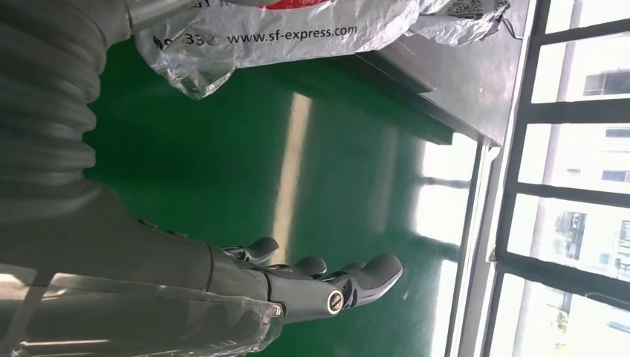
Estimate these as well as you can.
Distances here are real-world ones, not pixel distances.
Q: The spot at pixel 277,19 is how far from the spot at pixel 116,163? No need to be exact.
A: roughly 16 cm
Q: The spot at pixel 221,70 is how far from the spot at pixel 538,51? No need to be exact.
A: roughly 317 cm
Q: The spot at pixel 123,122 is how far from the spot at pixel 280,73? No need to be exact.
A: roughly 15 cm
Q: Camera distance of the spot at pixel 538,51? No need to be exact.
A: Approximately 254 cm.
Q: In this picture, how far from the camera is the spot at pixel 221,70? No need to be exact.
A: Maybe 17 cm.
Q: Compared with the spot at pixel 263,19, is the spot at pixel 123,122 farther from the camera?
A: Yes.
